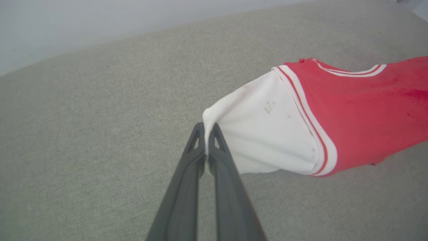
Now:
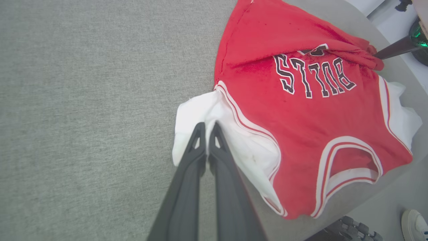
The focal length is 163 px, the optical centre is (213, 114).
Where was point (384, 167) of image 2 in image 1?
out of view
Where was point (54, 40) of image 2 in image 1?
[108, 151]
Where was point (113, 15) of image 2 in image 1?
[153, 109]
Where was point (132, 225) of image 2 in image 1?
out of view
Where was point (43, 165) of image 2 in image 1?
out of view
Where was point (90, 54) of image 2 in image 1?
[142, 160]
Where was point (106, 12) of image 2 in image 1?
[146, 107]
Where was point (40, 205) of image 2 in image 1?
out of view
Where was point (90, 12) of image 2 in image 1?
[132, 111]
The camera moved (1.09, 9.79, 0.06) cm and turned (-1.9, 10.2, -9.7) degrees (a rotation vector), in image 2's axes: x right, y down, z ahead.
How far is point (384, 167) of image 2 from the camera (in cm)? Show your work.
Match in image 1: out of view, so can't triangulate
Depth by eye ≈ 22.8 cm
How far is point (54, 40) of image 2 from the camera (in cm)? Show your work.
Match in image 1: (108, 151)
Lens distortion: too large to triangulate
Depth by eye ≈ 17.2 cm
